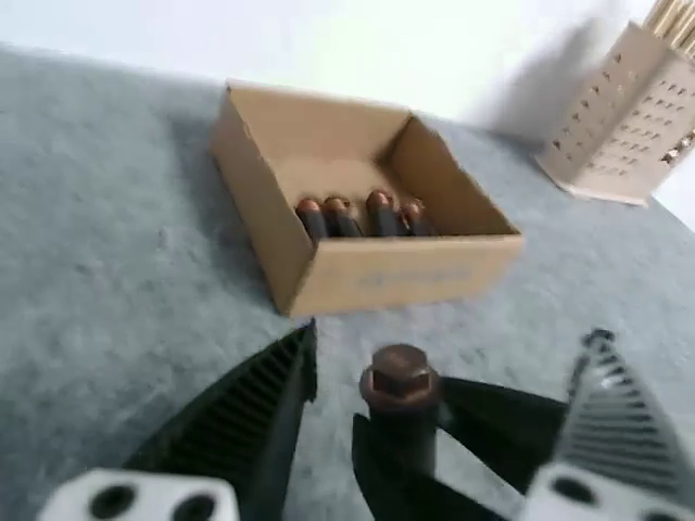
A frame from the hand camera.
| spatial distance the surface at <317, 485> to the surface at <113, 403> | 8.7 centimeters |
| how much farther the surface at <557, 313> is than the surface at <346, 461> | 14.4 centimeters |
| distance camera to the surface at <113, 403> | 19.1 centimeters |
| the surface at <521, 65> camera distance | 52.1 centimeters |
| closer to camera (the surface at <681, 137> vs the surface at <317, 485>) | The surface at <317, 485> |
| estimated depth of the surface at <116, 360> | 20.4 centimeters |
